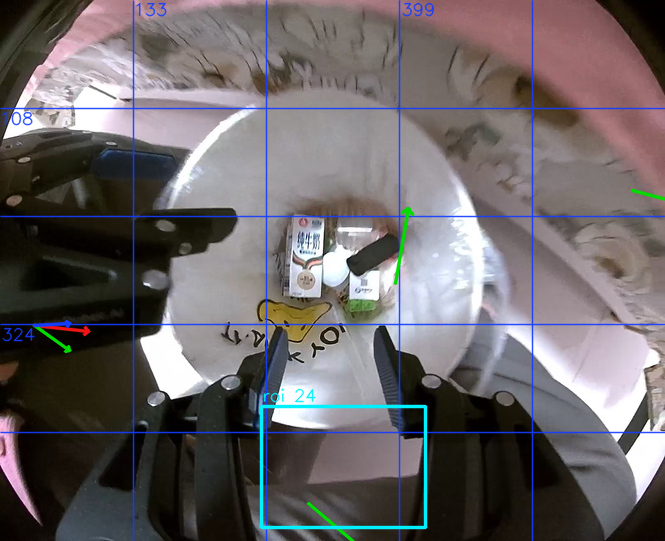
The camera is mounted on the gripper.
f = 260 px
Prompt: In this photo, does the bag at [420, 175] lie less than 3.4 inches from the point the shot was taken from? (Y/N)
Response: N

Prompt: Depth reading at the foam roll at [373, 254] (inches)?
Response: It's 14.7 inches away.

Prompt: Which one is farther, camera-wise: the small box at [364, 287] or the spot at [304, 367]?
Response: It would be the small box at [364, 287].

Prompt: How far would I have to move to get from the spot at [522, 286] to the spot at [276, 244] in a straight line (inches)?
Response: roughly 17.0 inches

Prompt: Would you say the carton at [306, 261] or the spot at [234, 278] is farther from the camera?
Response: The carton at [306, 261] sits farther back.

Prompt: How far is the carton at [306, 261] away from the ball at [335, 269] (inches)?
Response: About 1.8 inches.

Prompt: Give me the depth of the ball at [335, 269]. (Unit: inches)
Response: Maybe 15.1 inches.

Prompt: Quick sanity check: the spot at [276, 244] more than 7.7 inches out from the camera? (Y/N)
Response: Y

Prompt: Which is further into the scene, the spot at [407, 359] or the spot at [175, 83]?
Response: The spot at [175, 83] is the farther one.

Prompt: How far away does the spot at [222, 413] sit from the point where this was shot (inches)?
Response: Roughly 2.3 inches from the viewpoint.

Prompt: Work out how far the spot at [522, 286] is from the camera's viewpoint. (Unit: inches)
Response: Somewhere near 14.4 inches.

